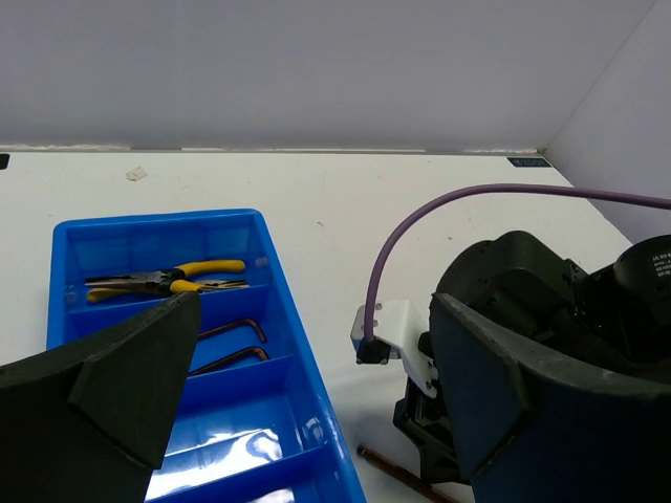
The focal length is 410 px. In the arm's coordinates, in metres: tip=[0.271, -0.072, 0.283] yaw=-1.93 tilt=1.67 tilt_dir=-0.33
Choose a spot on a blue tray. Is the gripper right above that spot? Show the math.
Blue tray: pixel (257, 437)
Going straight down, the gripper lands at: (245, 490)
Error right in the image ≈ 0.007 m
Error up in the image ≈ 0.053 m
Image right, in the arm's axes = (cos(yaw), sin(yaw)) = (cos(-1.93), sin(-1.93)) = (-0.352, -0.936)
Image up, in the arm's axes = (-sin(yaw), cos(yaw)) = (0.936, -0.352)
Move = error right · image right + error up · image up = 0.007 · (-0.352, -0.936) + 0.053 · (0.936, -0.352) = (0.047, -0.025) m
New position = tip + move = (0.271, -0.072) + (0.047, -0.025) = (0.318, -0.097) m
Distance to move = √(0.047² + (-0.025)²) = 0.053 m
Lined up (within 0.02 m)? 0.053 ≥ 0.02, so no
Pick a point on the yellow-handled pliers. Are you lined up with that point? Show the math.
Yellow-handled pliers: pixel (164, 282)
Going straight down, the gripper lands at: (245, 490)
Error right in the image ≈ -0.113 m
Error up in the image ≈ 0.187 m
Image right, in the arm's axes = (cos(yaw), sin(yaw)) = (cos(-1.93), sin(-1.93)) = (-0.352, -0.936)
Image up, in the arm's axes = (-sin(yaw), cos(yaw)) = (0.936, -0.352)
Move = error right · image right + error up · image up = -0.113 · (-0.352, -0.936) + 0.187 · (0.936, -0.352) = (0.215, 0.040) m
New position = tip + move = (0.271, -0.072) + (0.215, 0.040) = (0.486, -0.032) m
Distance to move = √(0.215² + 0.040²) = 0.219 m
Lined up (within 0.02 m)? 0.219 ≥ 0.02, so no
